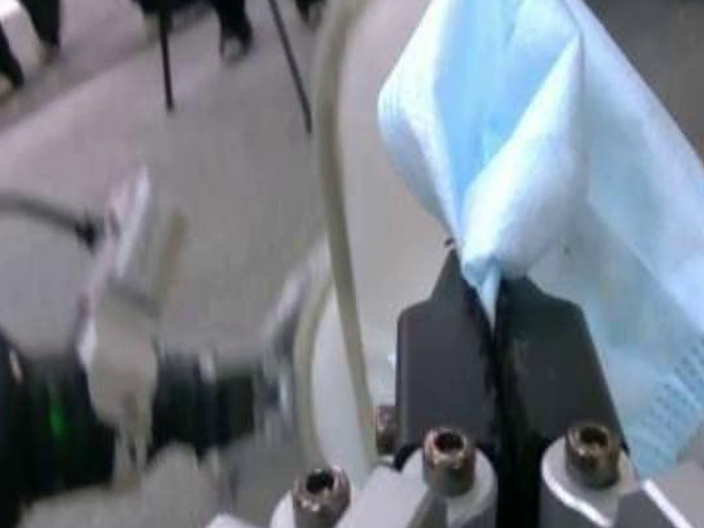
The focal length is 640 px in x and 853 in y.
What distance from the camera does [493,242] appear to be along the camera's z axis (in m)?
0.12

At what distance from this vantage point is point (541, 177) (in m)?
0.12

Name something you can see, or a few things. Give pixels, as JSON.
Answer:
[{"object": "crumpled pale-blue face mask", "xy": [577, 198]}]

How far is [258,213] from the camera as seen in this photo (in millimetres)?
1260

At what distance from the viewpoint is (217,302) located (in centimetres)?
109.5

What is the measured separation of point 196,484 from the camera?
83.8 centimetres

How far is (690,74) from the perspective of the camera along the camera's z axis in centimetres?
97.2

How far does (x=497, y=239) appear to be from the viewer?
12.2 cm

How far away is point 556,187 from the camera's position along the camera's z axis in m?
0.12
